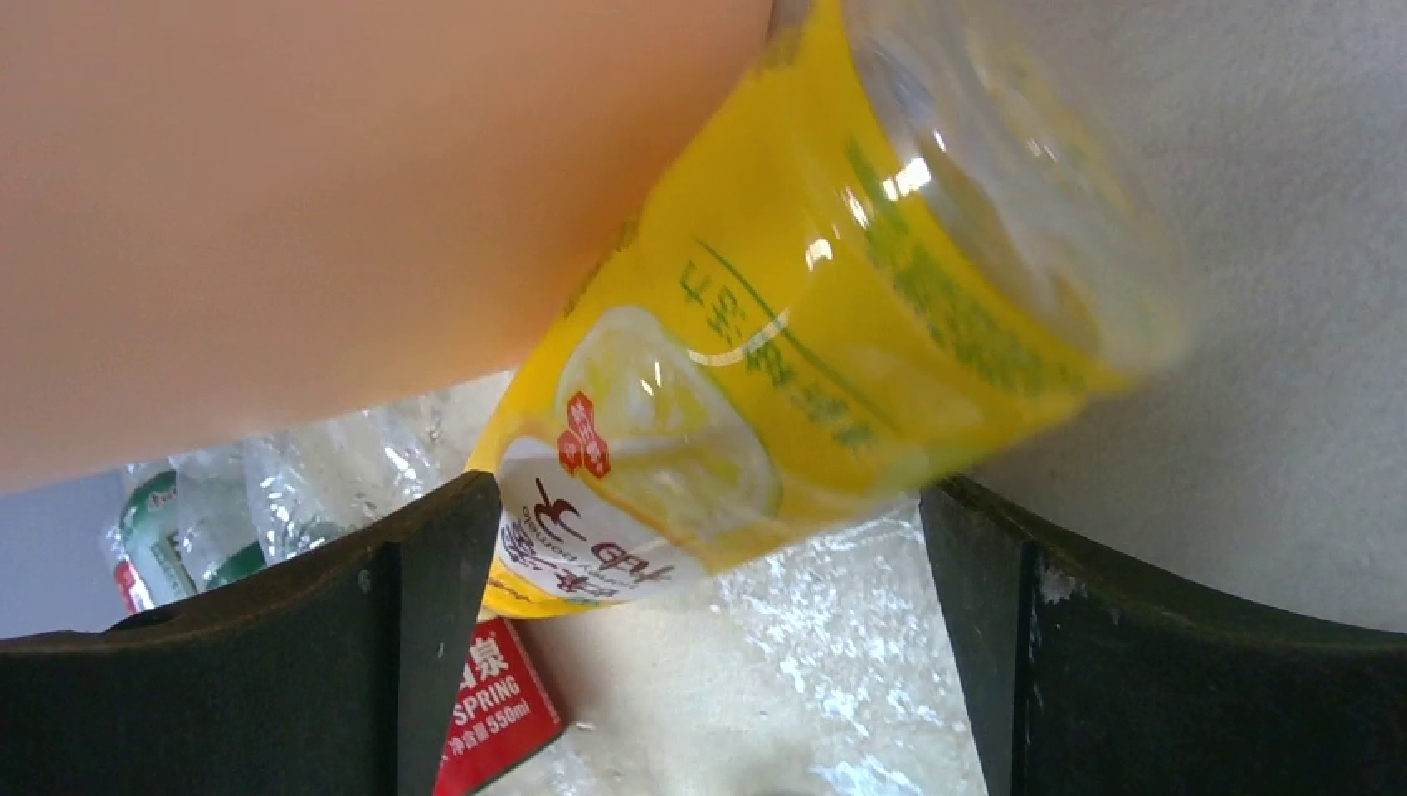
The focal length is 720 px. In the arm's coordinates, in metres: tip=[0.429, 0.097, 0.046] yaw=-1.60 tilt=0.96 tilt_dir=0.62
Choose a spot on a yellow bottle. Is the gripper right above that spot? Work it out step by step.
Yellow bottle: at (871, 297)
Spot straight below the gripper: (709, 483)
Gap right in the picture: about 0.052 m
Gap up in the picture: about 0.040 m
Picture right, in the arm's axes = (cos(yaw), sin(yaw)) = (cos(-1.60), sin(-1.60)) = (-0.029, -1.000)
Picture up, in the arm's axes = (-sin(yaw), cos(yaw)) = (1.000, -0.029)
Move = gap right * picture right + gap up * picture up = 0.052 * (-0.029, -1.000) + 0.040 * (1.000, -0.029) = (0.038, -0.053) m
Goal = tip + move = (0.429, 0.097) + (0.038, -0.053) = (0.467, 0.044) m
Length of the move = sqrt(0.038^2 + (-0.053)^2) = 0.065 m
Lined up (within 0.02 m)? 0.065 >= 0.02, so no
